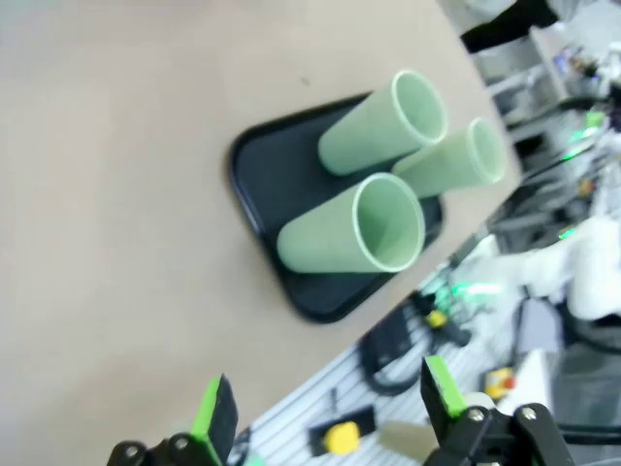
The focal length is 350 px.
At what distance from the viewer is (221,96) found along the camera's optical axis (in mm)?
406

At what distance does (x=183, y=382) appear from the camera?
34.2 cm

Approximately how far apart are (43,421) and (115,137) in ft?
1.033

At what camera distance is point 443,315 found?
728 mm

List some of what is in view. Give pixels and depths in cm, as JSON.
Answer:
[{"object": "cups", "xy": [354, 234], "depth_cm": 28.0}, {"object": "tray", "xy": [257, 160], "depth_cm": 41.9}]

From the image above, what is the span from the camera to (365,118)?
1.249ft

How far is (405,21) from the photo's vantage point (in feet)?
2.084

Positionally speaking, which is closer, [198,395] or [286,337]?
[198,395]

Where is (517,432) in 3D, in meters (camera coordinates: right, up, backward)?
(0.062, -0.057, -0.080)

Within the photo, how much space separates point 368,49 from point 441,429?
608mm

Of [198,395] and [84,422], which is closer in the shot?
[84,422]

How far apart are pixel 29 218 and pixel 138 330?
0.164 m

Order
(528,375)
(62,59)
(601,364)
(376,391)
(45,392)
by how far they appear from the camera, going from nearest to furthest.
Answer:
(45,392) → (62,59) → (376,391) → (528,375) → (601,364)

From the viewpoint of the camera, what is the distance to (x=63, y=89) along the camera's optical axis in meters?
0.303

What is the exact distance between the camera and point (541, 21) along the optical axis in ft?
4.925

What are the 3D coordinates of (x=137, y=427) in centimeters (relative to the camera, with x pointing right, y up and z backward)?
(-18.2, -19.9, -30.4)

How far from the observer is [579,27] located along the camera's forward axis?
2343 millimetres

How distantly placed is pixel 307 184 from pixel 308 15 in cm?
29.9
